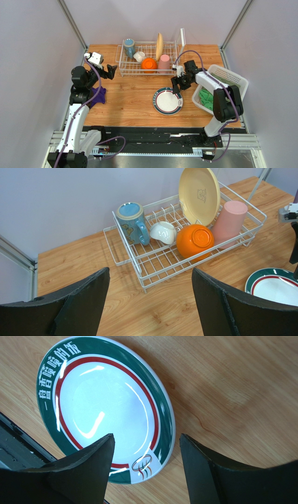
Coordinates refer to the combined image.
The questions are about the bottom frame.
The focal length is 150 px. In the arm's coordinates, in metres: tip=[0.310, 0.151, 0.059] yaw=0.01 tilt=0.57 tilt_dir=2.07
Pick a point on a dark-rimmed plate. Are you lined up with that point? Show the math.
Dark-rimmed plate: at (105, 406)
Where the gripper would land: (154, 424)
Offset right in the picture ≈ -0.069 m
Offset up in the picture ≈ 0.016 m
Picture right, in the arm's axes = (cos(yaw), sin(yaw)) = (cos(0.01), sin(0.01)) = (1.000, 0.010)
Picture up, in the arm's axes = (-sin(yaw), cos(yaw)) = (-0.010, 1.000)
Move = offset right × picture right + offset up × picture up = -0.069 × (1.000, 0.010) + 0.016 × (-0.010, 1.000) = (-0.069, 0.015) m
New position = tip + move = (0.310, 0.151) + (-0.069, 0.015) = (0.241, 0.166) m
Distance to move = √((-0.069)² + 0.015²) = 0.071 m
Lined up (within 0.02 m)? 0.071 ≥ 0.02, so no
